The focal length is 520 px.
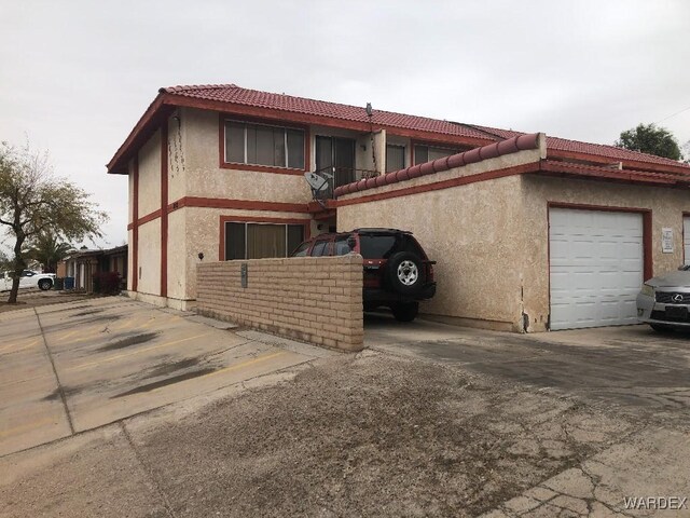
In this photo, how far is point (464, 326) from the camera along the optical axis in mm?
10352

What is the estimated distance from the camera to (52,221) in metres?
26.4

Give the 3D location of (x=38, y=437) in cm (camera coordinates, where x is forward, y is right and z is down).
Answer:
(548, -326, 189)

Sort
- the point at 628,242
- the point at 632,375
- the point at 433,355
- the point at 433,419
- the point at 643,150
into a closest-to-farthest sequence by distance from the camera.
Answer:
1. the point at 433,419
2. the point at 632,375
3. the point at 433,355
4. the point at 628,242
5. the point at 643,150

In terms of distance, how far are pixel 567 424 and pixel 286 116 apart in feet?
44.2

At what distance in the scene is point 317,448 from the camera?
13.5ft

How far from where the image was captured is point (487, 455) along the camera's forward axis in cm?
364

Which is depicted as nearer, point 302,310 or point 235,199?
point 302,310

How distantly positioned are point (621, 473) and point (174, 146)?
50.2 feet

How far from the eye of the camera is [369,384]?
5.45 metres

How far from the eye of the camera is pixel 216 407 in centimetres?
550

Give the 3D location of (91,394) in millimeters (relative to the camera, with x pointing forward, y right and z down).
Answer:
(6930, -3410, 1817)

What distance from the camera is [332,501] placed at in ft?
11.0

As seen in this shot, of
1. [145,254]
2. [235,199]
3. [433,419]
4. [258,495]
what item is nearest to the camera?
[258,495]

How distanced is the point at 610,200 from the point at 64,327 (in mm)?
13783

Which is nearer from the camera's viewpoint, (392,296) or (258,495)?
(258,495)

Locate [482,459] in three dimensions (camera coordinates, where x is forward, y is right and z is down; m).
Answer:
(3.61, 0.96, 1.40)

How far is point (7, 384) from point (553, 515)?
8265 millimetres

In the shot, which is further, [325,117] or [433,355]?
[325,117]

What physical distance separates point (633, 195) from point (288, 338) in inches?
307

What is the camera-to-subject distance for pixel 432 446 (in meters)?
3.89

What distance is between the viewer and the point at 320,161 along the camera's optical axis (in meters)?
17.2

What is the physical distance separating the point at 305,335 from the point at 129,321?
25.6ft
